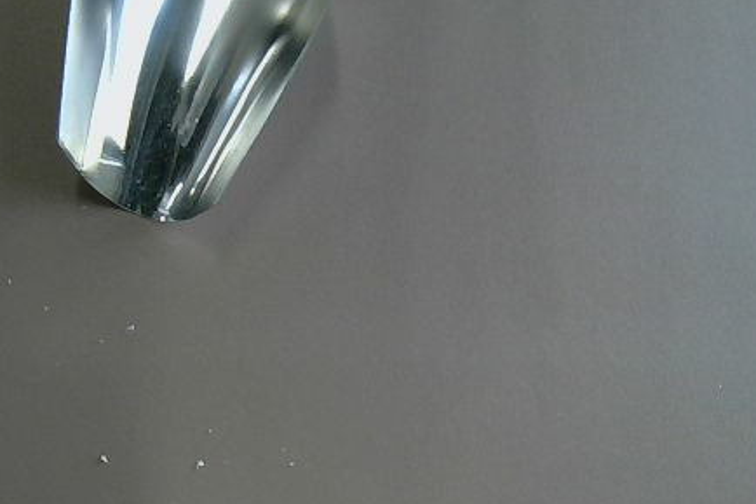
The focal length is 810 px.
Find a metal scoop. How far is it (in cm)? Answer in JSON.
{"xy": [189, 34], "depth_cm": 31.8}
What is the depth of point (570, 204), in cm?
34.3
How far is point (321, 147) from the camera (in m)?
0.34
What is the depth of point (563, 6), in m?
0.35
